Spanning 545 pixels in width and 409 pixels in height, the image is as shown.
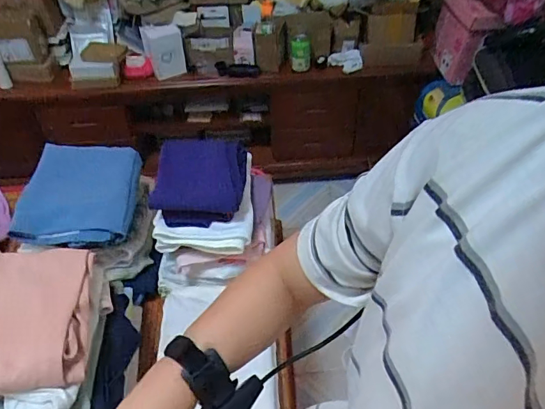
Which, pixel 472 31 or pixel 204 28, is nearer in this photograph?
pixel 472 31

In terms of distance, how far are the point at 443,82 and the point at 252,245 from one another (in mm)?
952

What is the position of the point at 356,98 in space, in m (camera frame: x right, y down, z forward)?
(0.321, -0.402, 1.711)

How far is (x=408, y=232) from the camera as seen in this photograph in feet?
0.864

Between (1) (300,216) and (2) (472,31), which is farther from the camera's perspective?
(1) (300,216)

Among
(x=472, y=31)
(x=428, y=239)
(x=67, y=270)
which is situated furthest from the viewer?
(x=472, y=31)

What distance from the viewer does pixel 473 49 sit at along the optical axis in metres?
1.409

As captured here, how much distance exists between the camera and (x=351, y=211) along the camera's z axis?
0.341 metres

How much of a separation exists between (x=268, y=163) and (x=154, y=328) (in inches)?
42.96

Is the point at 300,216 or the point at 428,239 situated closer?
the point at 428,239

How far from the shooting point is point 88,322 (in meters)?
0.722

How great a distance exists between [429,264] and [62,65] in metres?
1.807

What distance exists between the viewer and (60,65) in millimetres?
1659

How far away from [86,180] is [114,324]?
0.357m

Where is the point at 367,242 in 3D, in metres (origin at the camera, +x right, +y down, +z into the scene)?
(0.068, 0.027, 0.325)

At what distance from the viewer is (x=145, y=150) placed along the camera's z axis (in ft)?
6.201

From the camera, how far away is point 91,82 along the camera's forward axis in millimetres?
1590

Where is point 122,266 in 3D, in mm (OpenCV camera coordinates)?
(-337, 140, 1012)

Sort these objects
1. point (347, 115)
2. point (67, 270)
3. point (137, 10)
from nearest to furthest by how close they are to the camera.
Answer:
1. point (67, 270)
2. point (137, 10)
3. point (347, 115)

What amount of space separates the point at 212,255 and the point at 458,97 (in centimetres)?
100.6

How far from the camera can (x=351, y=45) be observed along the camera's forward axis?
159.4cm

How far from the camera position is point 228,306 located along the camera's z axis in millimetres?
425

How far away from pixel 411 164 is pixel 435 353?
0.115 m
